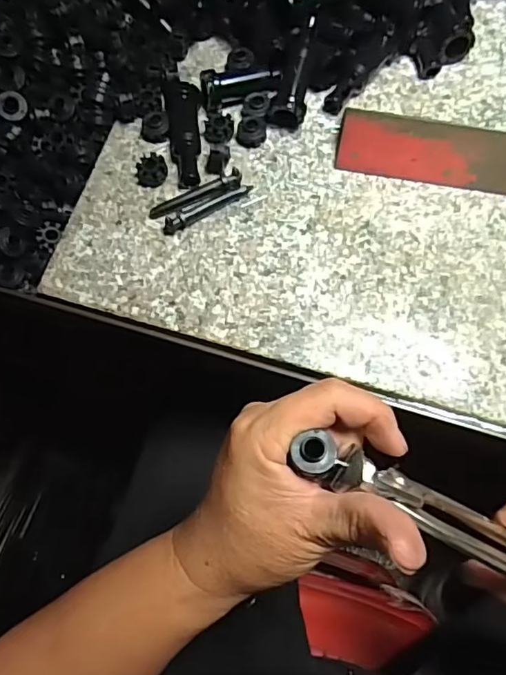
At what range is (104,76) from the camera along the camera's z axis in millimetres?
346

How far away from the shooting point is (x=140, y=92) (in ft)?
1.159

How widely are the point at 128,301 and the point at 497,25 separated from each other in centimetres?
33.3

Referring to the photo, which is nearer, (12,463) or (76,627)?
(76,627)

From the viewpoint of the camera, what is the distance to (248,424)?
21.9cm

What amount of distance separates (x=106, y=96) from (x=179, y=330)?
6.78 inches

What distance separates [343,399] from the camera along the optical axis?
0.217 m

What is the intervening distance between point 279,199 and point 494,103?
6.49 inches

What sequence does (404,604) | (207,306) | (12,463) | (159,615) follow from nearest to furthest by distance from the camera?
(159,615)
(207,306)
(404,604)
(12,463)

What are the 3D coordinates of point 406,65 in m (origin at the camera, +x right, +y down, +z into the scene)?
(0.107, -0.190, 0.380)

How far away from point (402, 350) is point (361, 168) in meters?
0.125

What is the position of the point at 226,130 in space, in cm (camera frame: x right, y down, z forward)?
(-1.7, -13.5, 34.6)

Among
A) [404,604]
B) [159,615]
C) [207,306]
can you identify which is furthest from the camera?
[404,604]

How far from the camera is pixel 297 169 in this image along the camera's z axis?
0.348 m

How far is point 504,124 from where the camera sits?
0.363m

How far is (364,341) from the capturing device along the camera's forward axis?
0.305 metres

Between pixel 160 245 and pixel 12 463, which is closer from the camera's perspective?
pixel 160 245

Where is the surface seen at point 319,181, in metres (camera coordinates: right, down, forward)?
(0.042, -0.100, 0.344)

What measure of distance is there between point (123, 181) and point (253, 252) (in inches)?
3.96

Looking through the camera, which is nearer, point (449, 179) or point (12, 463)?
point (449, 179)

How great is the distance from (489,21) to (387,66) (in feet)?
0.292

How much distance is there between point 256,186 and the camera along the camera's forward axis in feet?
1.123

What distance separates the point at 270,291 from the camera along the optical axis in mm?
316
